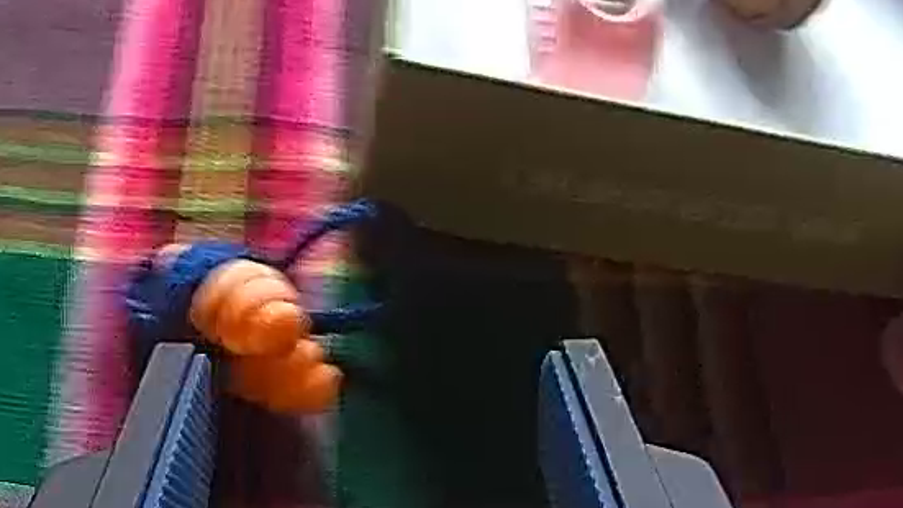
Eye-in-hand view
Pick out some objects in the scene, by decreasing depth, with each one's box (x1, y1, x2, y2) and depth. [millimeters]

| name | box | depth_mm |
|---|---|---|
| orange earplug | [225, 338, 341, 416] | 125 |
| orange earplug | [188, 257, 308, 357] | 123 |

